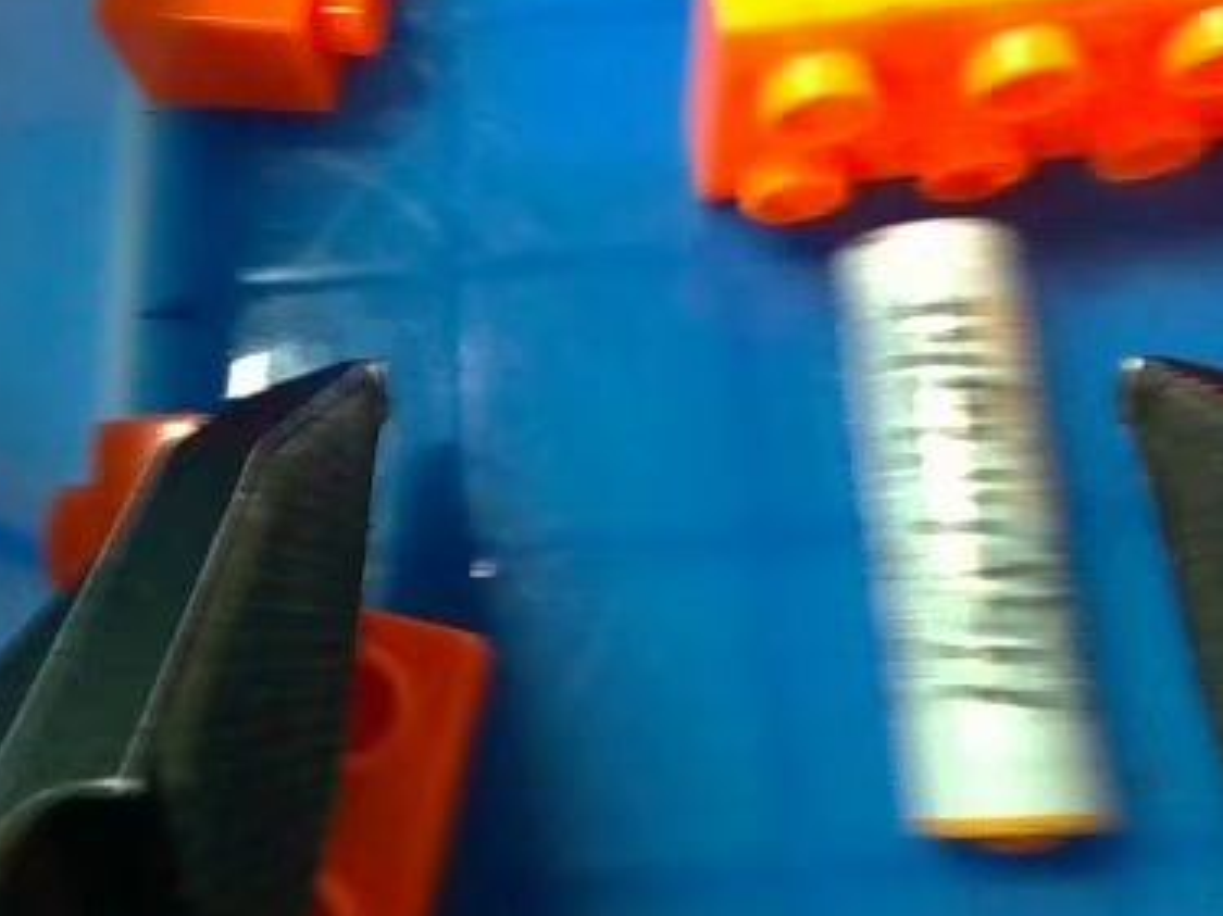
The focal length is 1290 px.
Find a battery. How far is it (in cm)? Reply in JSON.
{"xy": [966, 532], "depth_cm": 10.0}
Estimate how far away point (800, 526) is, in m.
0.110
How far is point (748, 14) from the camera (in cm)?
9.6
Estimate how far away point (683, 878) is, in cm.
10.0
